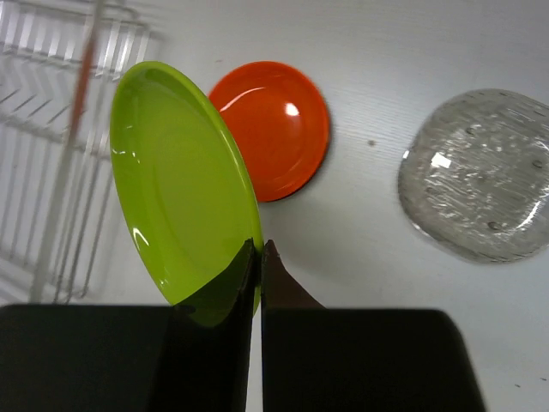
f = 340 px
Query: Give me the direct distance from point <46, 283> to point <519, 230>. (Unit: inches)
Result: About 24.0 inches.
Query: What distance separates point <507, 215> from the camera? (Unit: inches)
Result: About 11.9 inches.
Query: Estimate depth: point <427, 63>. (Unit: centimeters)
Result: About 32.9 centimeters.
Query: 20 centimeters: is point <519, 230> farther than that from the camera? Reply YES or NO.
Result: YES.
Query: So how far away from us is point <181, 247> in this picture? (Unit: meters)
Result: About 0.217 meters.
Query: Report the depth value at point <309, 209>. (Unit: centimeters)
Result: About 37.0 centimeters.
